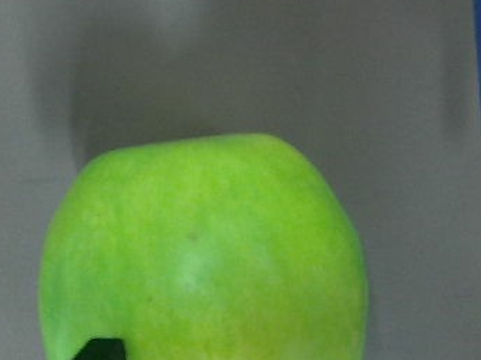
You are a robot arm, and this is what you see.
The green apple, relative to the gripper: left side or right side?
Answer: left
